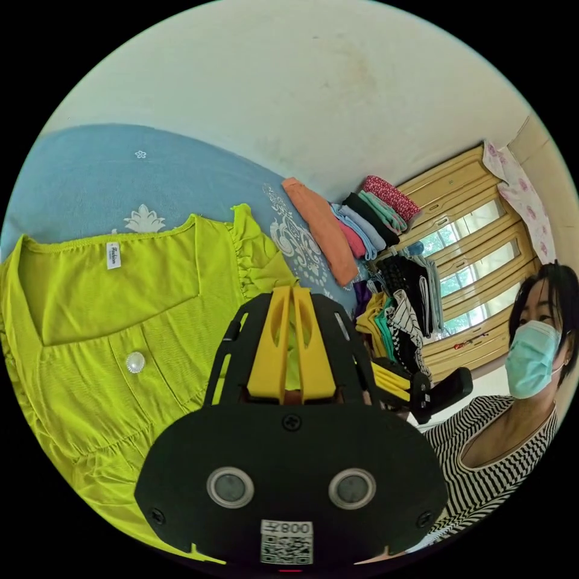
Operator: From this vantage point, how far off is the point at (199,292) (inches)? Return JSON.
Robot: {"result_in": 8.6}
Operator: The point at (433,290) or the point at (322,240), farther from camera? Return JSON.
Robot: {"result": "point at (433,290)"}
Operator: Which is more close to camera, the point at (175,236) or the point at (426,345)? Return JSON.
Robot: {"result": "point at (175,236)"}
Operator: Is the point at (392,300) nearer the camera than the point at (145,322), or is it the reverse? Return JSON.
Robot: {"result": "point at (145,322)"}
Operator: how far apart the point at (392,300) and the point at (433,290)
Measure in inches. Return JSON.
Robot: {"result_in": 13.3}
Operator: How much is the distance from the point at (322,240) to the point at (145,322) (inches)? Return JSON.
Robot: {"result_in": 22.7}
